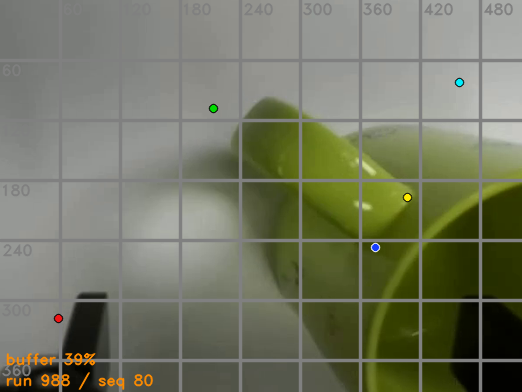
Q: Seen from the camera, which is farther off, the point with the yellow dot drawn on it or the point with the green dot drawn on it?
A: the point with the green dot drawn on it
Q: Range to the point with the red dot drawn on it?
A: 227 millimeters
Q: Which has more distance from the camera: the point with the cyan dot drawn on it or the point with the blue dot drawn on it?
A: the point with the cyan dot drawn on it
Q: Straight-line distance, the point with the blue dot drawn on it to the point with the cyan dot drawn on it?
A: 104 millimeters
